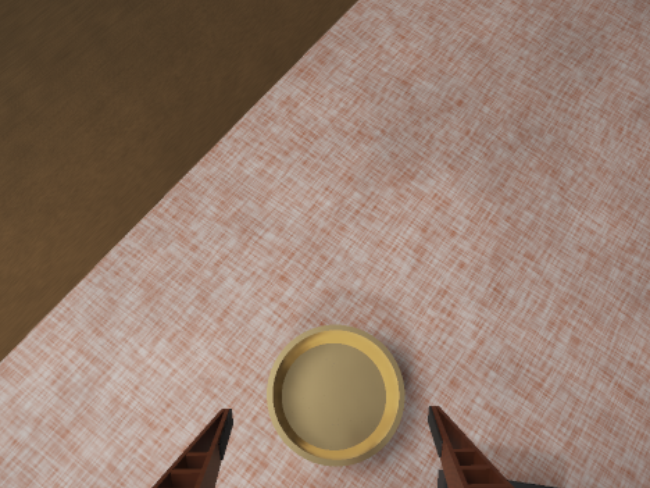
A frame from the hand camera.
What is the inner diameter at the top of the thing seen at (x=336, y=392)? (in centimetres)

7.2

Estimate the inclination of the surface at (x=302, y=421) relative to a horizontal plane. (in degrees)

0

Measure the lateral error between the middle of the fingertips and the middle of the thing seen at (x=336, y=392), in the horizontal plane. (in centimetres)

1.8

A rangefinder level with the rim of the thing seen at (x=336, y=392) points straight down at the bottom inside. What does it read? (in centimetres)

1.6

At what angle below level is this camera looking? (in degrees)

66

